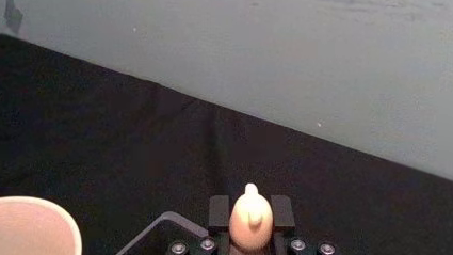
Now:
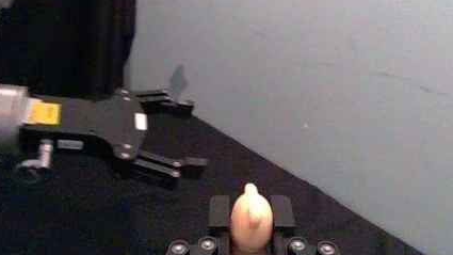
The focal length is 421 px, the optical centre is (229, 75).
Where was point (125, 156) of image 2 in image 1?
out of view
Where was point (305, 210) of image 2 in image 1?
[144, 107]
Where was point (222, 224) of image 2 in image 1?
on the gripper
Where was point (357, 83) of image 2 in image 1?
out of view
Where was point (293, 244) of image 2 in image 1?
on the gripper
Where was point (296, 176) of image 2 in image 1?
[140, 78]
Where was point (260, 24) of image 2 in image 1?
out of view
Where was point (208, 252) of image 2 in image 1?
on the gripper
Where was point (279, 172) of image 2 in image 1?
[123, 78]
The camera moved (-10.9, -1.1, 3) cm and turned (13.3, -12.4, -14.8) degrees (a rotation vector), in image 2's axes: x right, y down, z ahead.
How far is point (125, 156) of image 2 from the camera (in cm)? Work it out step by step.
In image 1: out of view, so can't triangulate
Depth by eye: about 32.3 cm
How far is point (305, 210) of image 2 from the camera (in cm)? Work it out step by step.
In image 1: (144, 107)
Lens distortion: small
Corrected for the turn = (144, 107) rotated by (-13.3, 12.4, 14.8) degrees = (216, 194)
Disparity in x = 216 - 305 = -89 px
Pixels from centre = 216 - 229 = -13 px
Depth = (focal length * move right - pixels from centre * move ahead) / disparity = (421 * (-10.9) - (-13) * 3) / (-89) = (-4588.9 - (-39)) / (-89) = -4549.9 / (-89) = 51.1 cm
